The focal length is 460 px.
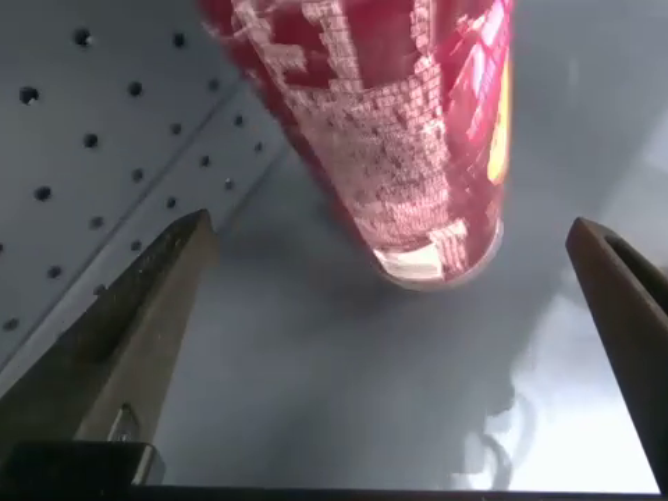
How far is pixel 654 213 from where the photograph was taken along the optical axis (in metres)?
0.199

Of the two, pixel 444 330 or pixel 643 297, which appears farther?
pixel 444 330

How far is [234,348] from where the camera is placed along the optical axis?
0.217m

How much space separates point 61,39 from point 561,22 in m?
0.245

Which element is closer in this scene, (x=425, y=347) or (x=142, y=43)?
(x=142, y=43)

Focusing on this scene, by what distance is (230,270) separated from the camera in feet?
0.769

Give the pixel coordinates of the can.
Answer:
[394,125]

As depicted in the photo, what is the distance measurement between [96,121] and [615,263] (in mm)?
170

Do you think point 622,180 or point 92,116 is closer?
point 92,116

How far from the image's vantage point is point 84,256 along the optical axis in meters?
0.191

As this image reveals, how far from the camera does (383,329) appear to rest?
0.204 metres

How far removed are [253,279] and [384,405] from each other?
89 millimetres

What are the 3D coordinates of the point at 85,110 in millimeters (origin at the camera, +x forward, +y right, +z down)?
(161, -86, -48)

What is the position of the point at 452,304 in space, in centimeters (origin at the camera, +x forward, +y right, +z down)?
(20.2, 5.4, 2.4)

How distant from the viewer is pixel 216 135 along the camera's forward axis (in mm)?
213

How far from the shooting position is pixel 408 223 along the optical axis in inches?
5.70

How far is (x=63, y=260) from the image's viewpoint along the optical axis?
18.4cm
